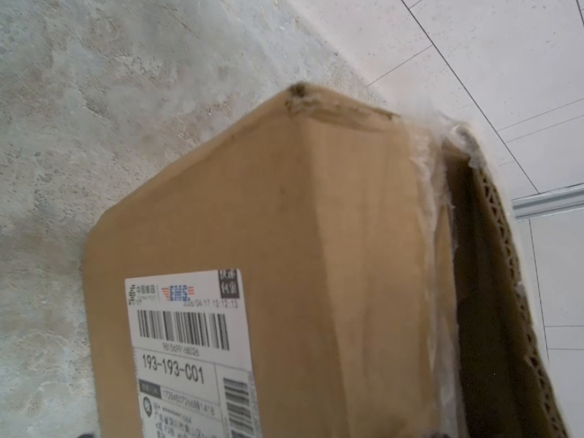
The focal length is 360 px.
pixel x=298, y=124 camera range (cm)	8.1
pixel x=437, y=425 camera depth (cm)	9.7
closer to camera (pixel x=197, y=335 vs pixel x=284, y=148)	pixel x=284, y=148
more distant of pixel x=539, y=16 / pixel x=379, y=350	pixel x=539, y=16
